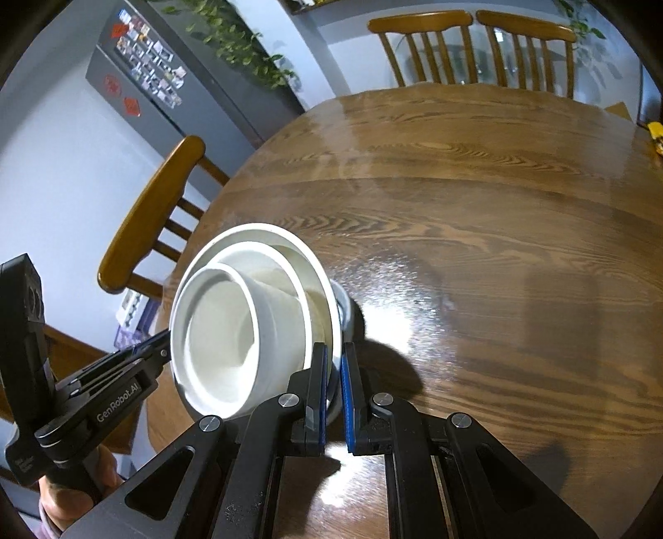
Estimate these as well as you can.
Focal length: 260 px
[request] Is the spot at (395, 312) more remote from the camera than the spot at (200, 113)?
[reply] no
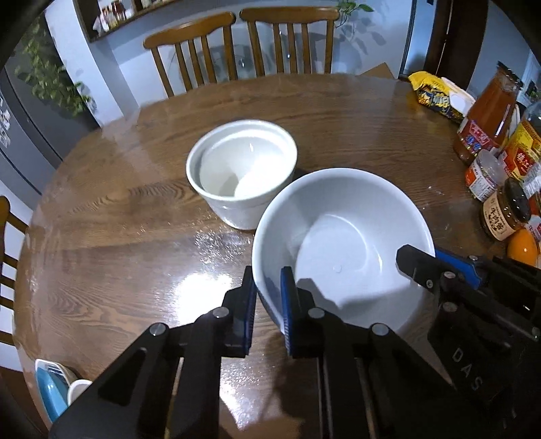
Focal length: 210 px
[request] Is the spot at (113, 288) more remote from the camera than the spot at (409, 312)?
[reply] yes
